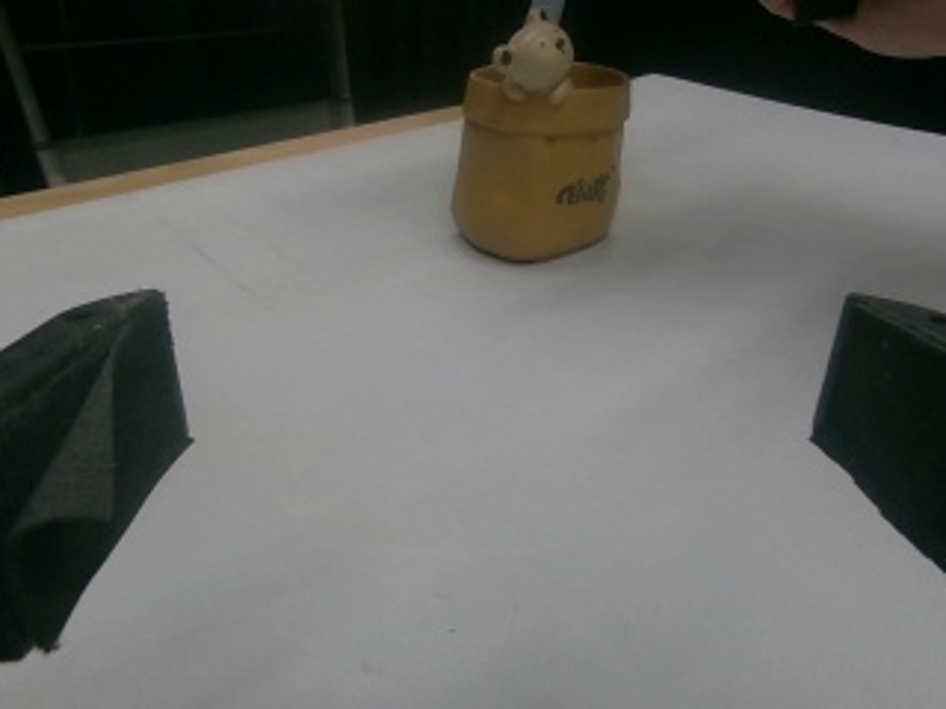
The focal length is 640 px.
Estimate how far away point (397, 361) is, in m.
0.236
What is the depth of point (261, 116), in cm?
167.3
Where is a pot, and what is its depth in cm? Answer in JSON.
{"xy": [542, 163], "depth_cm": 27.7}
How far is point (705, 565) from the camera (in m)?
0.164
